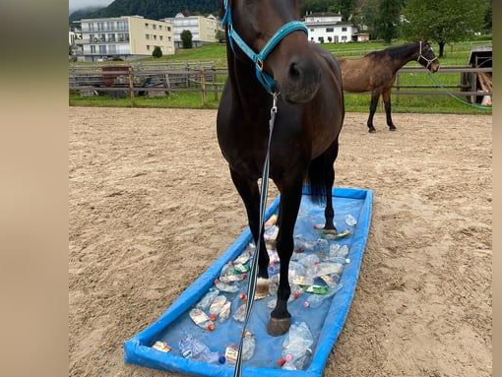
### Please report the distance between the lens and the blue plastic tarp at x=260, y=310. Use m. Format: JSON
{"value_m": 2.260}

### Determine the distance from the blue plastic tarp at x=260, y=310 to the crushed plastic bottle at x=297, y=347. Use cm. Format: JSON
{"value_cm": 30.9}

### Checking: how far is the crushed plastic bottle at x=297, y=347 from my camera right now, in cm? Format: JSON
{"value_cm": 202.3}

